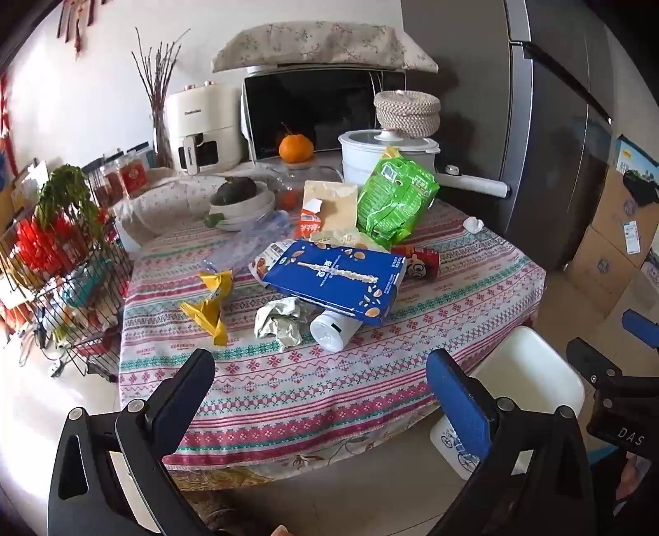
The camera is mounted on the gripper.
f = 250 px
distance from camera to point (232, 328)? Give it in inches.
13.7 in
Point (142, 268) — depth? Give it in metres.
0.465 m
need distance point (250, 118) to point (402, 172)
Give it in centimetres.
39.7 cm
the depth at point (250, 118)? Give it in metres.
0.519 m
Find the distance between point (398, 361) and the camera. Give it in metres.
0.294 m
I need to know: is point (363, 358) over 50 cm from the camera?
No
